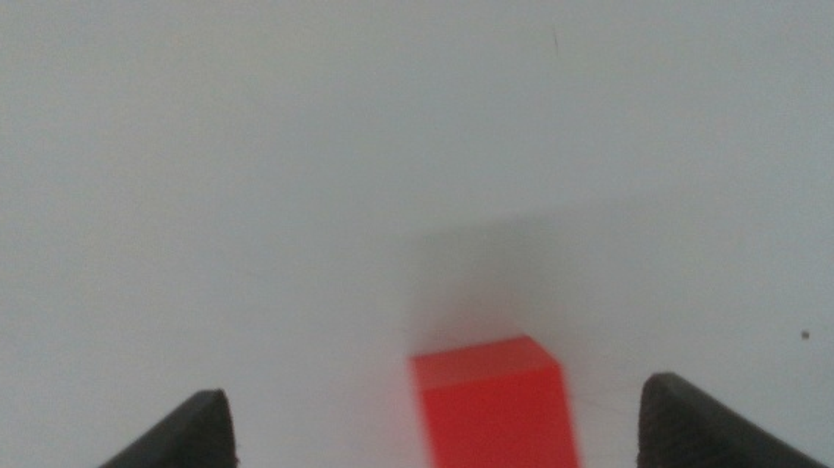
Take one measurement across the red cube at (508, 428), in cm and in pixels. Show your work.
True span ≈ 4.4 cm
Opposite edges: (429, 444), (571, 417)
Span in the image = √((571 - 429)² + (444 - 417)²) = 145 px
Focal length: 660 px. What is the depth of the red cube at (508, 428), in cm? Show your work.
Distance from the camera = focal length × true span / span in the image = 660 × 4.4 / 145 = 20.0 cm
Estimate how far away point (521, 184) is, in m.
0.256
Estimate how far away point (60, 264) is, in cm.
24.6
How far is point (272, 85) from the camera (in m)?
0.246
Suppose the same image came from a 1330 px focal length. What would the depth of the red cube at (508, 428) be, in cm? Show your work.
Distance from the camera = focal length × true span / span in the image = 1330 × 4.4 / 145 = 40.4 cm
